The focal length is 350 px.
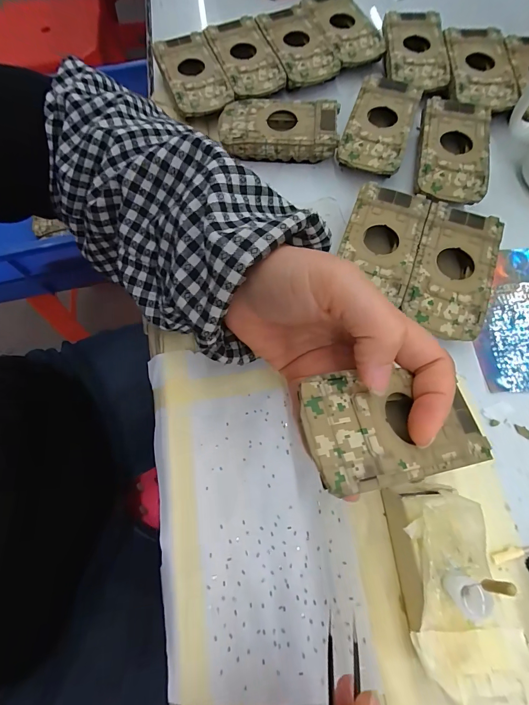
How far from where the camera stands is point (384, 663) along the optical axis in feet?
0.619

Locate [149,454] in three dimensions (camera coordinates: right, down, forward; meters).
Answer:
(-0.137, 0.118, 0.411)

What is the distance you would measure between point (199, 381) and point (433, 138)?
259 millimetres

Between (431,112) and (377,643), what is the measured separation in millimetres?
360

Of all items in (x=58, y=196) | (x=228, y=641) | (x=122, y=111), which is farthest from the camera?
(x=58, y=196)

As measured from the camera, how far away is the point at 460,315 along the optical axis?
8.78 inches

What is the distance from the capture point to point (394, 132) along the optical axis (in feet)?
0.870

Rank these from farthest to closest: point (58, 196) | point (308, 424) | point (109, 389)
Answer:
1. point (109, 389)
2. point (58, 196)
3. point (308, 424)

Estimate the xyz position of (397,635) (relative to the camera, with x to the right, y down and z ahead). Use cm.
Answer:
(6.8, 14.5, 19.2)

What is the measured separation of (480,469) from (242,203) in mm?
207

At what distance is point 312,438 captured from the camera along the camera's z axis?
0.469 ft

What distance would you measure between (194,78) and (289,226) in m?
0.229

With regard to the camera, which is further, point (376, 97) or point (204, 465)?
point (376, 97)

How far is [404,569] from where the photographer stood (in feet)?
0.658

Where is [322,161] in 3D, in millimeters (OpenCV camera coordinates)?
(49, -162, 284)

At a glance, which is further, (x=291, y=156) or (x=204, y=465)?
(x=291, y=156)

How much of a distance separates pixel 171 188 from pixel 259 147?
0.118 meters

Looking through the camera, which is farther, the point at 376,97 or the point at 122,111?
the point at 376,97

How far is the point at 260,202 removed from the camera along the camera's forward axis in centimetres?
18.6

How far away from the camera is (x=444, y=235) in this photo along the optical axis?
23.8 cm

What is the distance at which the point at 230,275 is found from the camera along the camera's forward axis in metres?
0.150

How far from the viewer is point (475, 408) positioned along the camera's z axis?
22.7cm

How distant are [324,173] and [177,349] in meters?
0.192
